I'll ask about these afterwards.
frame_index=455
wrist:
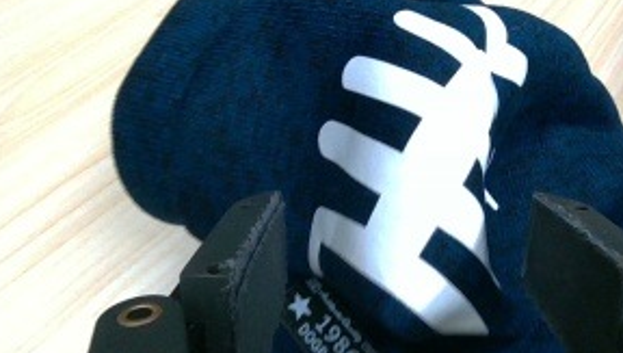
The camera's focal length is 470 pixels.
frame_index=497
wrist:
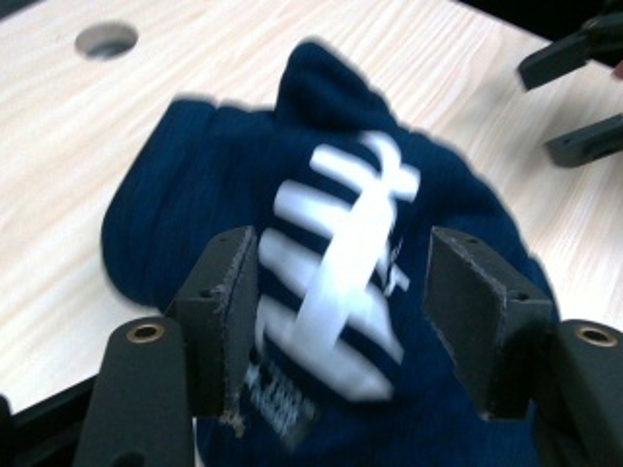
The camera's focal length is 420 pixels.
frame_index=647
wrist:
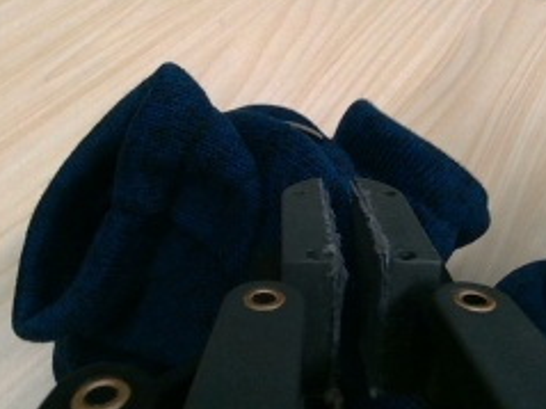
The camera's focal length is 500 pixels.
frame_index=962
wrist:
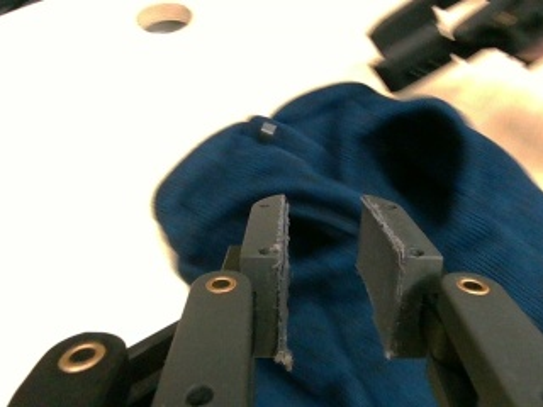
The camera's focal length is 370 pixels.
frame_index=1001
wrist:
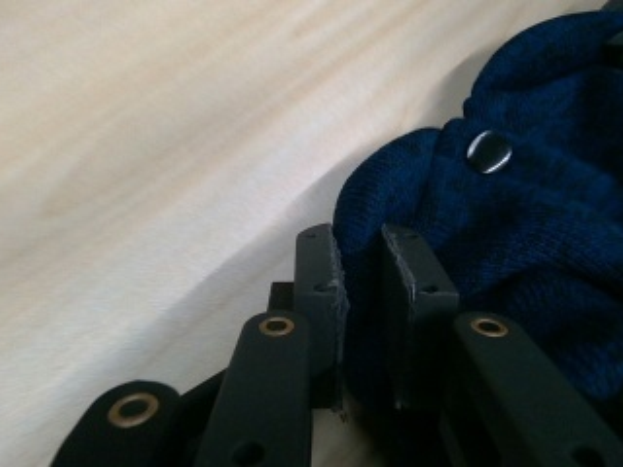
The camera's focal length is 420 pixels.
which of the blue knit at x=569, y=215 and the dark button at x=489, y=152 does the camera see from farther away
dark button
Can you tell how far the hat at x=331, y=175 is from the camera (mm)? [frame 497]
158
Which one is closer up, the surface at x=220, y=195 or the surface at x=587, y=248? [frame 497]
surface at x=220, y=195
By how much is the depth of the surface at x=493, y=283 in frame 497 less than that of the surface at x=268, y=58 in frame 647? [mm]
213
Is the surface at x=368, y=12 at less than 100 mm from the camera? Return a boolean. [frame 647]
False
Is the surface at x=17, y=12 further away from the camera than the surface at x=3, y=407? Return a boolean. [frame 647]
True
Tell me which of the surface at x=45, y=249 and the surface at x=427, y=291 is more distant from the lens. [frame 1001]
surface at x=45, y=249
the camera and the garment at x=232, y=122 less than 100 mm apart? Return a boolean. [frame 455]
False
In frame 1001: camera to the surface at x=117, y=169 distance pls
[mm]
126
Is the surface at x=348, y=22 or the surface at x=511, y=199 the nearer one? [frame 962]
surface at x=511, y=199
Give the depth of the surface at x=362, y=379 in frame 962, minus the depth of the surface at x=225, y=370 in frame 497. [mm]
89
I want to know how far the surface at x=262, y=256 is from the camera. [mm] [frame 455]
84
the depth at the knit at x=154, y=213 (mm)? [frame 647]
123
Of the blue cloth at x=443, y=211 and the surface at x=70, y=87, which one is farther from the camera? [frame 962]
surface at x=70, y=87
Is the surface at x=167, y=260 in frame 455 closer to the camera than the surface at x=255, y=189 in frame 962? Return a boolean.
False
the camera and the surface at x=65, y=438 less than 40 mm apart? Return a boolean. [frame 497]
False
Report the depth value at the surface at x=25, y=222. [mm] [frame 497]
253
